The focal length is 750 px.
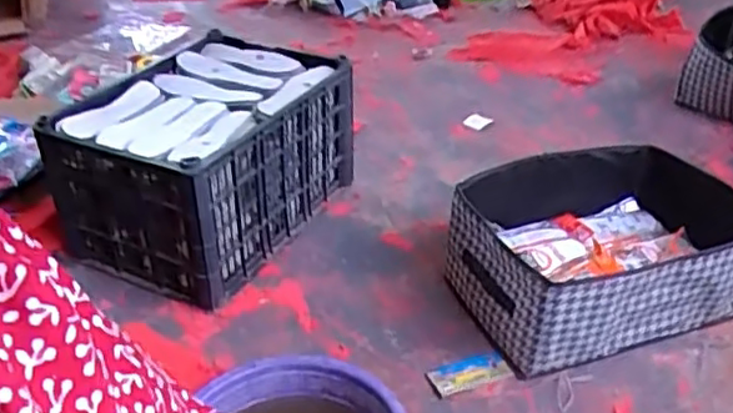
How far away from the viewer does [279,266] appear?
4.715 feet

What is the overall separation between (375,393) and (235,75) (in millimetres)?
852

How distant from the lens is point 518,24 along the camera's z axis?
2.51 m

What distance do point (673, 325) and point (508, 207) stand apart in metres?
0.34

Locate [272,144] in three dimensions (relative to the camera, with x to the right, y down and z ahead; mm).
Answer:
(-173, -115, 1382)

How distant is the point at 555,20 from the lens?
8.148ft

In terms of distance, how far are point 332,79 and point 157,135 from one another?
0.37 metres

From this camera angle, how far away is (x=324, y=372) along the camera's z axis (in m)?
1.04

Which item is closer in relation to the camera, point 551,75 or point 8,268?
point 8,268

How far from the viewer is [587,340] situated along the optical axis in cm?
111.4

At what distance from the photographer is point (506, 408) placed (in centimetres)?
109.5

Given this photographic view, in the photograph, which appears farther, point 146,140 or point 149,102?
point 149,102

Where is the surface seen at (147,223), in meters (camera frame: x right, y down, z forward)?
(-0.370, 0.030, 1.269)

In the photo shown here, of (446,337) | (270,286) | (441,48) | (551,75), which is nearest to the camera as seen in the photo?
(446,337)

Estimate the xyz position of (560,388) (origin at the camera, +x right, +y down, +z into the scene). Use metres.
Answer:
(0.297, 0.279, 1.153)

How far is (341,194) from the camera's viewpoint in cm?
161.4

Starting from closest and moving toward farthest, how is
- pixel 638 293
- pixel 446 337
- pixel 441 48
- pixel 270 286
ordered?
pixel 638 293, pixel 446 337, pixel 270 286, pixel 441 48

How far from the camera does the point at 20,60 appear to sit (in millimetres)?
2400

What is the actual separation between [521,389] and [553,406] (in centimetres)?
5.3

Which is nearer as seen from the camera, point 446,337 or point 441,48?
point 446,337

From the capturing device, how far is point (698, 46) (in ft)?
5.89

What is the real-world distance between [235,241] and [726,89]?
1.26m

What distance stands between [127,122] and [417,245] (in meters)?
0.61
